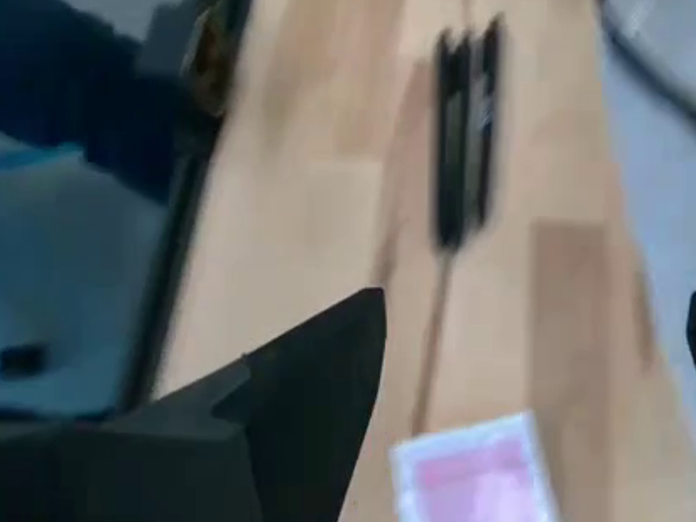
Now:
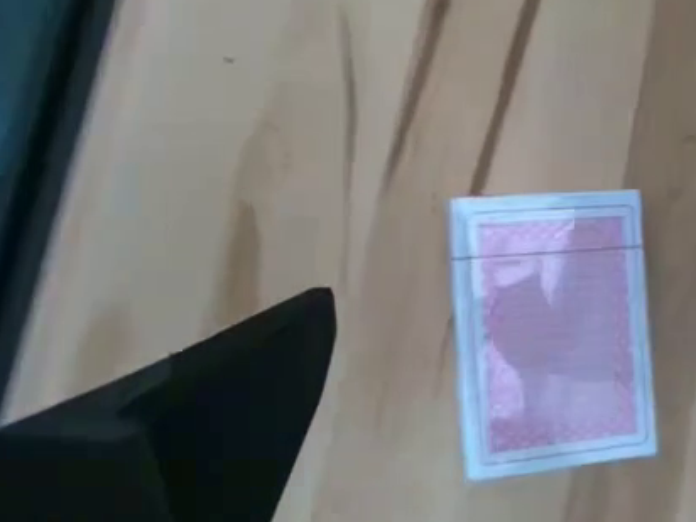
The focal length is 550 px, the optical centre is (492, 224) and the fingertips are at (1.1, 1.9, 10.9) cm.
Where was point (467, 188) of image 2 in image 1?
[408, 433]
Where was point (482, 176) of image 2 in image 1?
[420, 420]
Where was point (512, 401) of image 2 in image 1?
out of view
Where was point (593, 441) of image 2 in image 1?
out of view
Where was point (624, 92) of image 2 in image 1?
[516, 337]
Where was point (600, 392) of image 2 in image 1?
out of view
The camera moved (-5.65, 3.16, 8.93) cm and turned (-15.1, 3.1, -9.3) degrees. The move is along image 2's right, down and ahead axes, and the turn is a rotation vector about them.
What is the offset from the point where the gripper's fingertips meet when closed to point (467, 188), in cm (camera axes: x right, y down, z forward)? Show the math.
In image 1: (408, 433)
Lens distortion: small
Without the rotation = (408, 433) rotated by (15.1, -3.1, 9.3) degrees = (363, 263)
Disparity in x = 363 - 467 = -104 px
Pixels from centre = 363 - 492 = -129 px
Depth = (focal length * move right - pixels from centre * move ahead) / disparity = (550 * (-5.65) - (-129) * 8.93) / (-104) = (-3107.5 - (-1151.97)) / (-104) = -1955.53 / (-104) = 18.8 cm
Right of the camera = (x - centre x) * depth / focal length = (467 - 492) * 18.8 / 550 = -0.9 cm
Down from the camera = (y - centre y) * depth / focal length = (188 - 224) * 18.8 / 550 = -1.2 cm
From the fingertips = (right, down, depth) - fingertips = (-0.9, -1.2, 18.8) - (1.1, 1.9, 10.9) = (-2.0, -3.1, 7.9) cm
Between the fingers? no
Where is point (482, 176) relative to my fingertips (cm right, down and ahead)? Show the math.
In image 1: (420, 420)
Lens distortion: small
Without the rotation = (420, 420) rotated by (15.1, -3.1, 9.3) degrees = (376, 253)
Disparity in x = 376 - 482 = -106 px
Pixels from centre = 376 - 492 = -116 px
Depth = (focal length * move right - pixels from centre * move ahead) / disparity = (550 * (-5.65) - (-116) * 8.93) / (-106) = (-3107.5 - (-1035.88)) / (-106) = -2071.62 / (-106) = 19.5 cm
Right of the camera = (x - centre x) * depth / focal length = (482 - 492) * 19.5 / 550 = -0.4 cm
Down from the camera = (y - centre y) * depth / focal length = (176 - 224) * 19.5 / 550 = -1.7 cm
From the fingertips = (right, down, depth) - fingertips = (-0.4, -1.7, 19.5) - (1.1, 1.9, 10.9) = (-1.5, -3.6, 8.6) cm
Between the fingers? no
